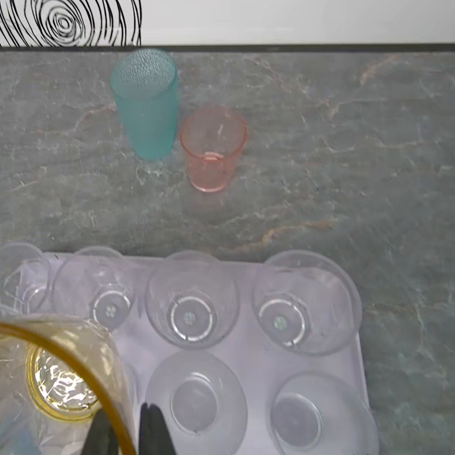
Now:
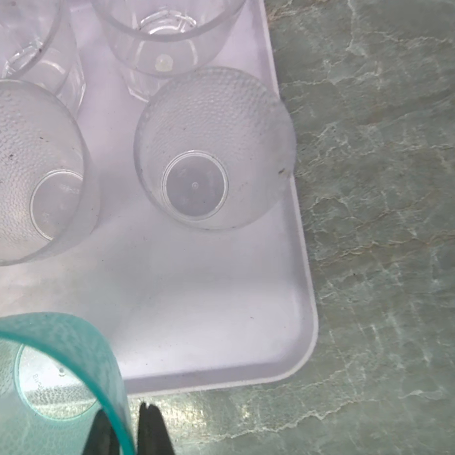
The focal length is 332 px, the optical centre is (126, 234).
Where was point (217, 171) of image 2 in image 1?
[314, 417]
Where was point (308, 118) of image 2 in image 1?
[385, 393]
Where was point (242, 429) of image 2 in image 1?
out of view
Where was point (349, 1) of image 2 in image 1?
[418, 316]
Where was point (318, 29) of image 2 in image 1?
[395, 329]
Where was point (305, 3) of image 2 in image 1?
[385, 309]
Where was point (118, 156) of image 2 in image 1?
[240, 380]
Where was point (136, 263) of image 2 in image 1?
out of view
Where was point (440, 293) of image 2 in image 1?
out of view
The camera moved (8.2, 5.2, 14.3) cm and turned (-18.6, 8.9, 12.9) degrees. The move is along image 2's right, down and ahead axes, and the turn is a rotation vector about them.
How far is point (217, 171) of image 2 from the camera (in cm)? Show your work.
In image 1: (314, 417)
Lens distortion: small, but non-square pixels can throw off triangulation
Depth by eye ≈ 22.9 cm
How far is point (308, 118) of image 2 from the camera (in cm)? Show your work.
In image 1: (385, 393)
Lens distortion: small, but non-square pixels can throw off triangulation
Depth by eye ≈ 23.0 cm
